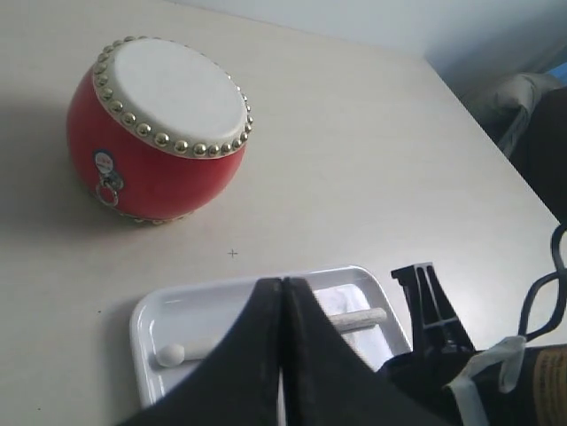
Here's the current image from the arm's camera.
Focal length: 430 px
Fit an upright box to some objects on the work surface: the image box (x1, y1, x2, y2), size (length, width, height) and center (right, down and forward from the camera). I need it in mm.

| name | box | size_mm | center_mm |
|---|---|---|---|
| red drum | [67, 37, 252, 223] | [117, 117, 107] | [-103, -55, 353] |

